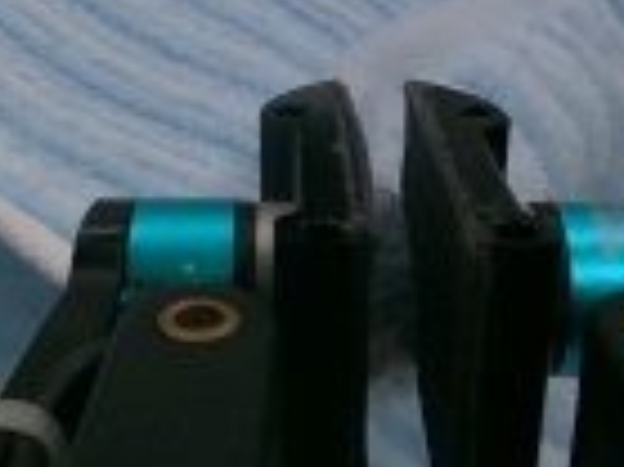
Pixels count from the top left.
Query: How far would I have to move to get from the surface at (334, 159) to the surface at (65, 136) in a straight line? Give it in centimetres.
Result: Approx. 10.0 cm
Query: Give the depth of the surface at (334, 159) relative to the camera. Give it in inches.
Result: Approx. 3.6 in
